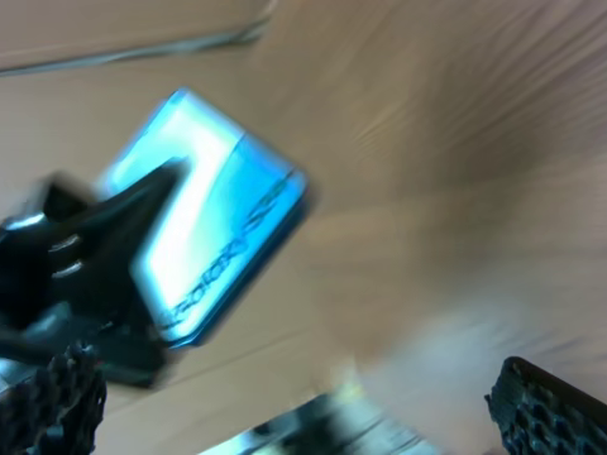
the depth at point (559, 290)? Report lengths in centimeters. Estimated at 38 centimeters.
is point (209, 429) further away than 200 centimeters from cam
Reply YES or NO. NO
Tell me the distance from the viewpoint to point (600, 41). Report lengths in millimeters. Approximately 284 millimeters.
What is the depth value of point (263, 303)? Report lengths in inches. It's 35 inches away.
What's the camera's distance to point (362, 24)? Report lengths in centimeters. About 51 centimeters.
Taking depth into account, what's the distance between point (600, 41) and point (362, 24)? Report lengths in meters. That's roughly 0.29 meters.
